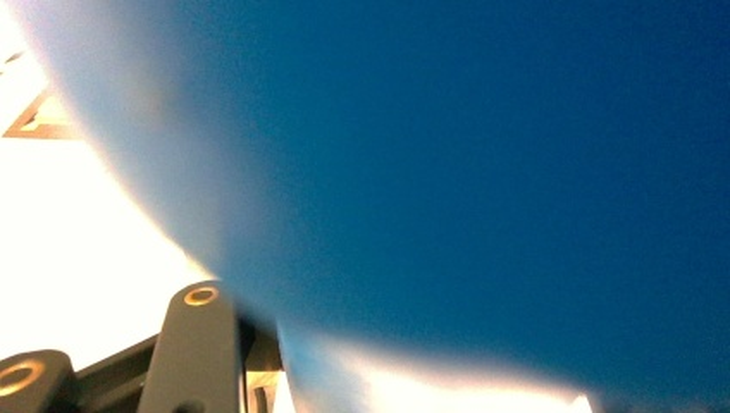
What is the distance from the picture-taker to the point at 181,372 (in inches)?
2.52

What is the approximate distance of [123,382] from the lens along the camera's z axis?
7.6 centimetres

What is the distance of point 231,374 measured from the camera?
6.4 cm

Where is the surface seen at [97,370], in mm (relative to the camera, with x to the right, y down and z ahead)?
(-54, 34, 75)

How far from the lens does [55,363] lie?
69 mm

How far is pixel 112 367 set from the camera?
0.076 meters

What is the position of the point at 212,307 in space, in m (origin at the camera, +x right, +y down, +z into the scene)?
(-0.034, 0.023, 0.083)

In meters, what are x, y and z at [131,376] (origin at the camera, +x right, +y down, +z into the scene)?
(-0.048, 0.035, 0.077)

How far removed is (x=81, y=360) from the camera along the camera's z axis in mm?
244

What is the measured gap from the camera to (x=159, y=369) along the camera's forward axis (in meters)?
0.065

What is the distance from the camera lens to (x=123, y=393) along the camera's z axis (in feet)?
0.242

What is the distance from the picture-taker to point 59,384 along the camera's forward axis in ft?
0.216
